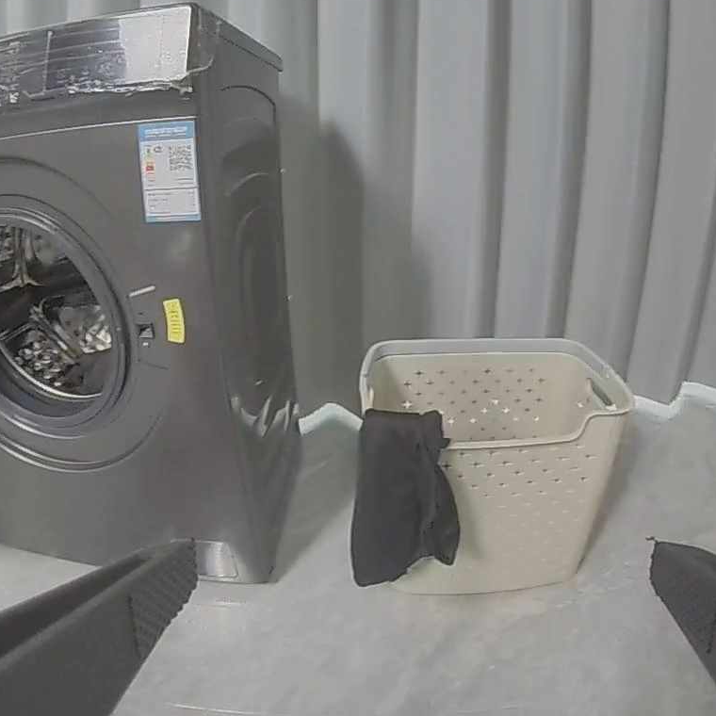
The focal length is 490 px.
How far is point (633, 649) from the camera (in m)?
0.614
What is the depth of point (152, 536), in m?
0.684
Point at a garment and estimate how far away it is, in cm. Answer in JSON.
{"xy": [402, 521], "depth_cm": 62.1}
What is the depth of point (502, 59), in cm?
100.6
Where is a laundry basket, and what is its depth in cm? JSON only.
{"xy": [534, 410], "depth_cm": 89.3}
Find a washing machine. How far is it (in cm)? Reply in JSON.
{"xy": [63, 289], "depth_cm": 85.0}
